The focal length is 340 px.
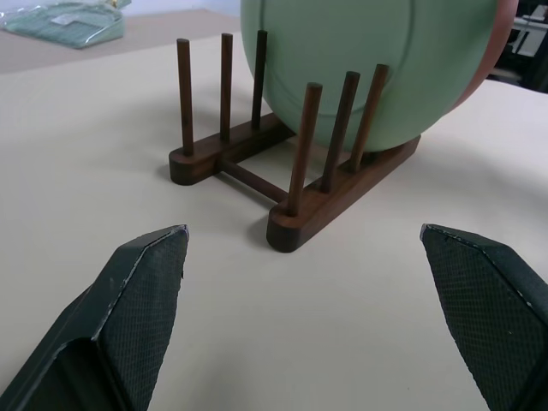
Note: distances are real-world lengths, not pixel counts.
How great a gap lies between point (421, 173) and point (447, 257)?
0.746 ft

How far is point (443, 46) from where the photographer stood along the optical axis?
0.194m

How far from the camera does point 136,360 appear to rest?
0.217 ft

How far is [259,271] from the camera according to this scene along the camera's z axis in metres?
0.185

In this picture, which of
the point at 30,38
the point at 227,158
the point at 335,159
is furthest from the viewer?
the point at 30,38

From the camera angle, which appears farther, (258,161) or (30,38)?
(30,38)

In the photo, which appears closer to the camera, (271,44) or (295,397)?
(295,397)

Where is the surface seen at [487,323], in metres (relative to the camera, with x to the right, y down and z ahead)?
(0.046, 0.025, 0.072)

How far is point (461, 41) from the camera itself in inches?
7.56

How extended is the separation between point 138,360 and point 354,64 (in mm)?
218

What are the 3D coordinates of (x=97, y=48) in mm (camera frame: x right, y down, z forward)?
(-243, -218, 458)

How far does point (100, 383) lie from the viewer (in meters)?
0.059

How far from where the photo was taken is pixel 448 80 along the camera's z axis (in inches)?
8.11

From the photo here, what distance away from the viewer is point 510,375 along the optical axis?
6.5cm

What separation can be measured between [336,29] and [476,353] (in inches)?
8.23

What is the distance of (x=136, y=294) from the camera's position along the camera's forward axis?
0.068m

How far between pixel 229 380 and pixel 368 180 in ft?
0.583

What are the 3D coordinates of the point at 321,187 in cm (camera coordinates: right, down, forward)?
(3.2, -1.3, 22.5)

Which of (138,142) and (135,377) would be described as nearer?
(135,377)

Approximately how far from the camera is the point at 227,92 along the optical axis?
24.4 cm

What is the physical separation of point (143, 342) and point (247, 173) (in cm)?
18.2

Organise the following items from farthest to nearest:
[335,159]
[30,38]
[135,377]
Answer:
[30,38], [335,159], [135,377]

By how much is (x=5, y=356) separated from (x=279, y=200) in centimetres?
16.1
